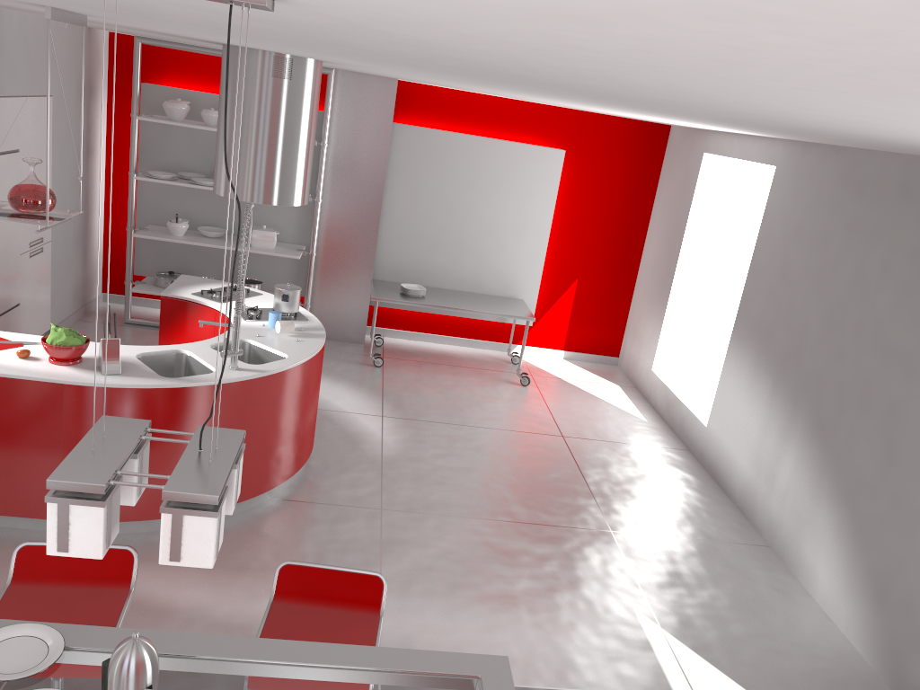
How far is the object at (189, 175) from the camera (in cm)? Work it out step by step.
Edges: (177, 173), (205, 176)
Actual size ≈ 26.4 cm
Size in the image = sqrt((205 - 177)^2 + (176 - 173)^2) = 28 px
Focal length ≈ 800 px
Distance from the camera = focal length * actual size / size in the image = 800 * 26.4 / 28 = 754.3 cm
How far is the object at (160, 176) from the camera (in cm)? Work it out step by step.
Edges: (147, 173), (176, 177)
Actual size ≈ 26.8 cm
Size in the image = sqrt((176 - 147)^2 + (177 - 173)^2) = 29 px
Distance from the camera = focal length * actual size / size in the image = 800 * 26.8 / 29 = 739.3 cm
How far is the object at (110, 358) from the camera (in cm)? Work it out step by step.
Edges: (110, 338), (110, 375)
Actual size ≈ 19.1 cm
Size in the image = 375 - 338 = 37 px
Distance from the camera = focal length * actual size / size in the image = 800 * 19.1 / 37 = 413.0 cm
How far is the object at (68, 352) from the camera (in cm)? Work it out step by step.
Edges: (40, 341), (88, 344)
Actual size ≈ 25.1 cm
Size in the image = sqrt((88 - 40)^2 + (344 - 341)^2) = 48 px
Distance from the camera = focal length * actual size / size in the image = 800 * 25.1 / 48 = 418.3 cm
